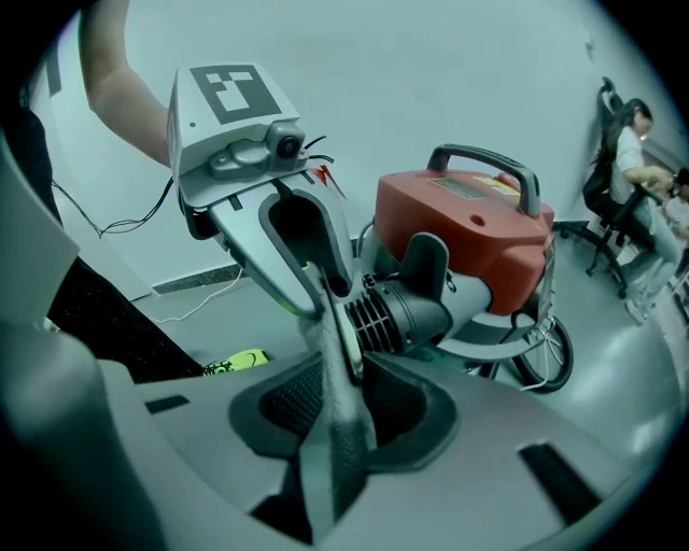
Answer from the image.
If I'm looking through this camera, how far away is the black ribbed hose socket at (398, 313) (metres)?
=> It's 0.104 m away.
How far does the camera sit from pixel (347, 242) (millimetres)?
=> About 137 mm.
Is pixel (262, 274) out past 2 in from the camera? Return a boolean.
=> True
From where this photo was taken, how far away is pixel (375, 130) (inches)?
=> That's 15.4 in.
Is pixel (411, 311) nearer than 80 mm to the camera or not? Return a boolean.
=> False
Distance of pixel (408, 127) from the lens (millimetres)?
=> Depth: 379 mm.
